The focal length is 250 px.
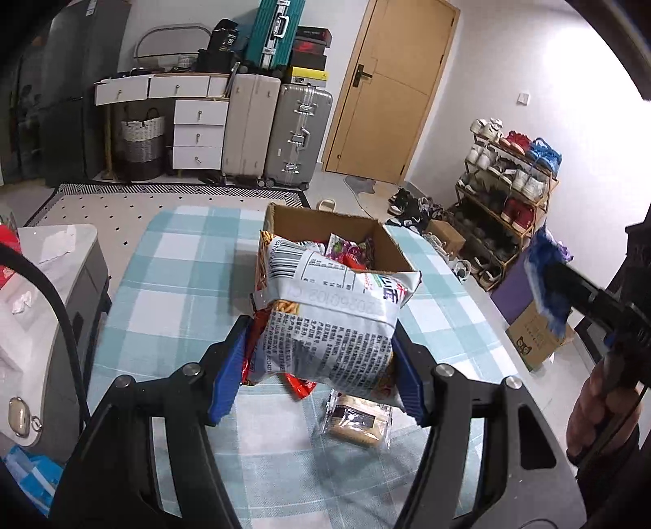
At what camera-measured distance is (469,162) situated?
6.064 feet

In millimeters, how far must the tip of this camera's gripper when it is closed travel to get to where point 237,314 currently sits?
313

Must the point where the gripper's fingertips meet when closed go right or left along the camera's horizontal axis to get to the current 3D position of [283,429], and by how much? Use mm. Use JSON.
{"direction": "left", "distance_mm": 45}

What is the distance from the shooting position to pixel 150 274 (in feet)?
1.343

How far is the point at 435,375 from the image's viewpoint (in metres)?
0.069

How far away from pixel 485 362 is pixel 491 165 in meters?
1.935

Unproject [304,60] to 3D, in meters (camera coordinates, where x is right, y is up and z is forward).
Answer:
(-0.110, 1.502, 1.489)

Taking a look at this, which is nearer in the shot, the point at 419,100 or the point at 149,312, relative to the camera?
the point at 149,312

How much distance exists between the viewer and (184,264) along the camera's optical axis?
1.499 feet

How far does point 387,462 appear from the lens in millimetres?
241

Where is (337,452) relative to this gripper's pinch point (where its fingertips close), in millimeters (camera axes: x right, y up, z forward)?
(25, -219, 119)

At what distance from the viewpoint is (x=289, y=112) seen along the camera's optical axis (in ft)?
5.254

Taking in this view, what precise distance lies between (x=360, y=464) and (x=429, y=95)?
3.452 m

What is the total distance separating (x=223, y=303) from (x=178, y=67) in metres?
2.184

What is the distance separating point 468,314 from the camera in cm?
54.2

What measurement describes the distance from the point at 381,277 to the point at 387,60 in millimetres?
3003

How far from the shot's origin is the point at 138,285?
378 millimetres

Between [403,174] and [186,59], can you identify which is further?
[403,174]

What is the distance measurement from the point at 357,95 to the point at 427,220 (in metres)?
1.520

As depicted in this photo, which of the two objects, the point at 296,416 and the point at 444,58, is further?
the point at 444,58

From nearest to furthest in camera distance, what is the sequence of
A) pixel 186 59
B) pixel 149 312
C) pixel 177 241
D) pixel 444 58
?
pixel 149 312 < pixel 177 241 < pixel 186 59 < pixel 444 58

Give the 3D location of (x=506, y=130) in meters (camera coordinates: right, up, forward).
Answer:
(1.842, 1.226, 1.706)

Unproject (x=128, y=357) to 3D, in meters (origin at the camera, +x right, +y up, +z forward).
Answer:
(-0.280, -0.150, 0.268)

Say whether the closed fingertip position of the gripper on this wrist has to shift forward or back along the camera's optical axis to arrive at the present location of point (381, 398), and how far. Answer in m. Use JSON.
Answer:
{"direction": "back", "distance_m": 0.033}

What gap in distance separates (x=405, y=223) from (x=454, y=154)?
3.978 ft

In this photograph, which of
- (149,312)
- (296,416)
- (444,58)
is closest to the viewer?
(296,416)

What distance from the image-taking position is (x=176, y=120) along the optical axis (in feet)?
4.702
